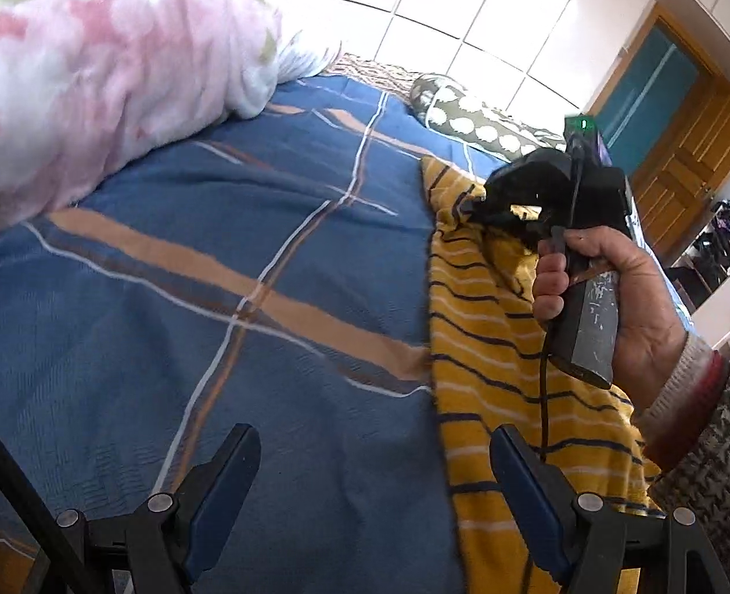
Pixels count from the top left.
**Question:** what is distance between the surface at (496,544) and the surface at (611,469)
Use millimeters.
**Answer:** 119 mm.

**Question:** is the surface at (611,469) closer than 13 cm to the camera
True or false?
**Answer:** False.

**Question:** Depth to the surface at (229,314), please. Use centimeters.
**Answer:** 19.7 cm.

